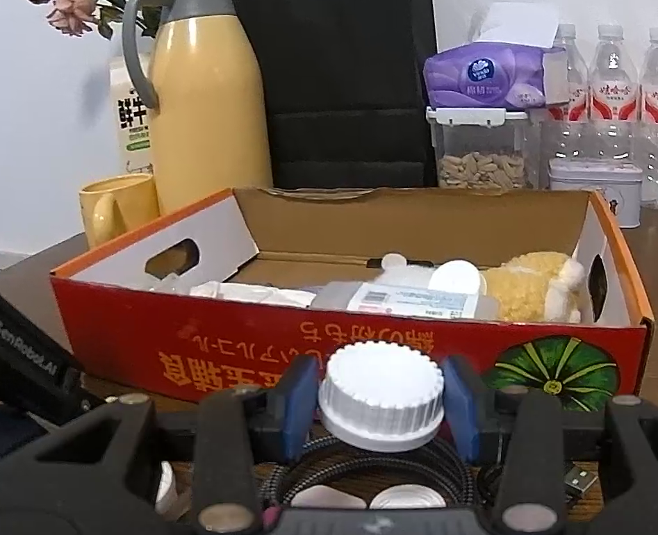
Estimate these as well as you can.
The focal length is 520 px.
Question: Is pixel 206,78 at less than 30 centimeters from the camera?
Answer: no

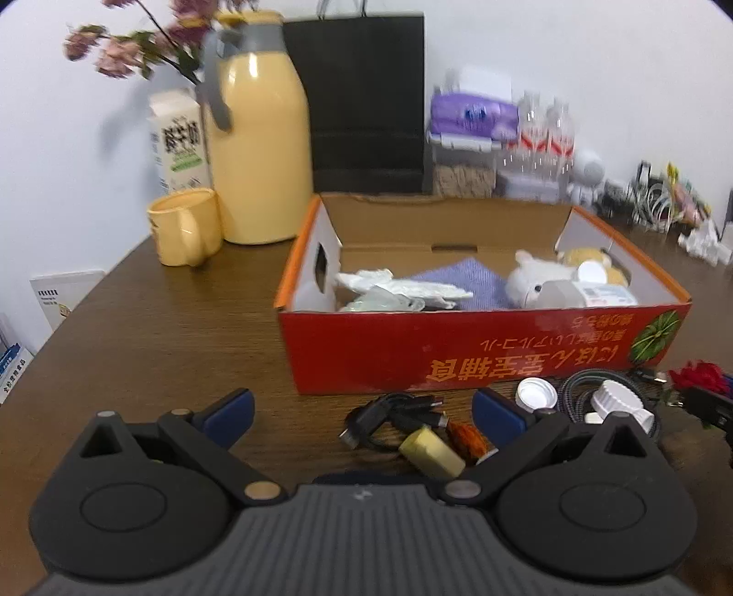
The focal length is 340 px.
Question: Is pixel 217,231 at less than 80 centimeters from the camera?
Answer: yes

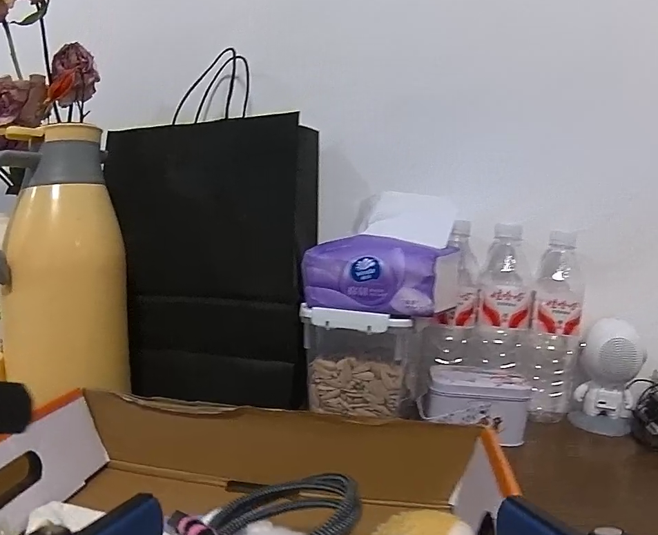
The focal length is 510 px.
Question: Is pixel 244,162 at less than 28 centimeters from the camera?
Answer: no

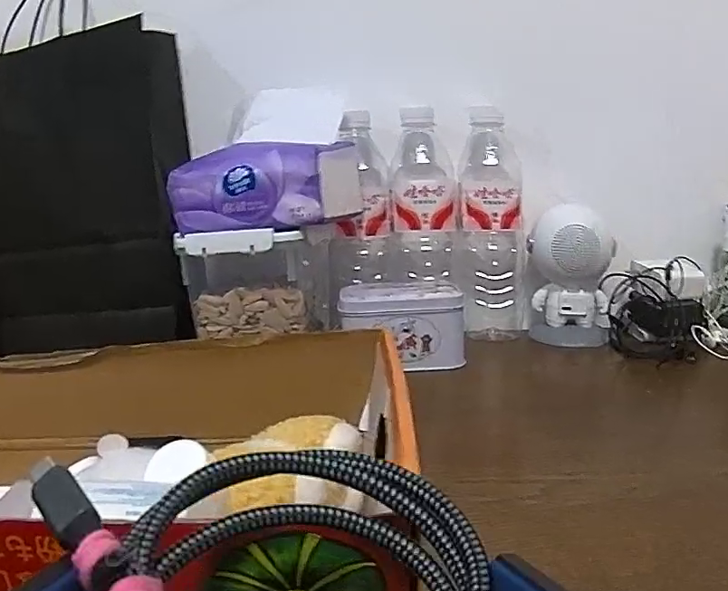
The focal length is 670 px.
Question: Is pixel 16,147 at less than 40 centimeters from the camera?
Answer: no

